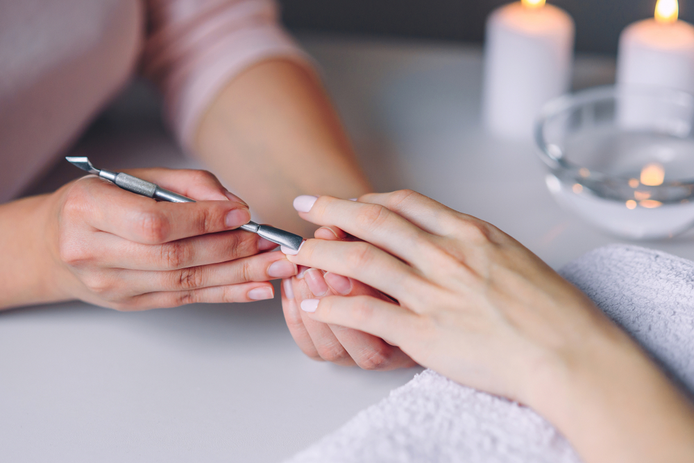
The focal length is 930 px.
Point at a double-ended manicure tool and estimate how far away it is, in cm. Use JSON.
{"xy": [175, 197], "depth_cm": 44.7}
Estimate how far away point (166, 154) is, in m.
0.634
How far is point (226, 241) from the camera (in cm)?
44.6
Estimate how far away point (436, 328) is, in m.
0.413
